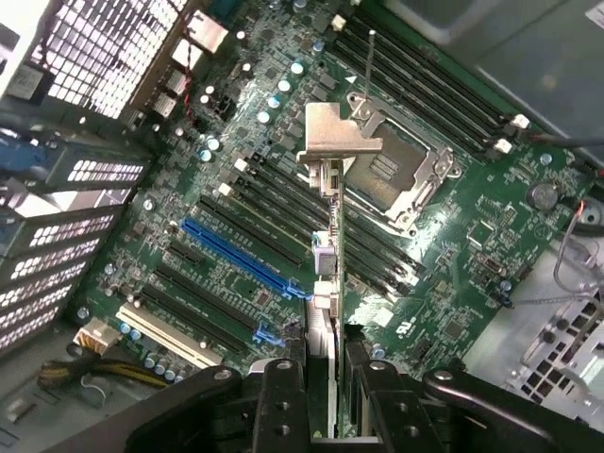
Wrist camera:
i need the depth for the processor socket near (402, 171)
The processor socket near (402, 171) sits about 0.273 metres away.
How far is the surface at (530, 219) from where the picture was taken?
Approximately 0.284 metres.
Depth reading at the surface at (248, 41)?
I'd say 0.262 metres.
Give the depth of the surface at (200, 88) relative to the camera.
That's 0.264 metres.
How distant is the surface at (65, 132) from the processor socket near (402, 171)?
Approximately 0.211 metres.
